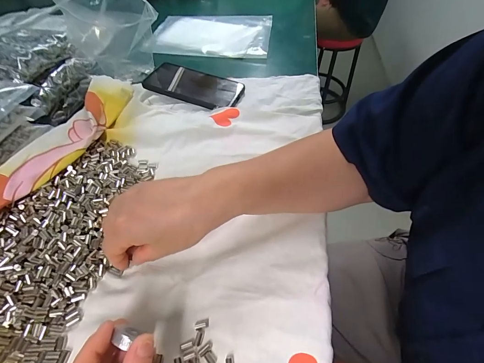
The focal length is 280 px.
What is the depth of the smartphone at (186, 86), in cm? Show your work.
Opposite edges: (147, 76), (239, 101)
Actual span across the line of sight ≈ 16.3 cm
Span in the image = √((239 − 147)² + (101 − 76)²) = 95 px
Depth = focal length × actual span / span in the image = 280 × 16.3 / 95 = 48.0 cm
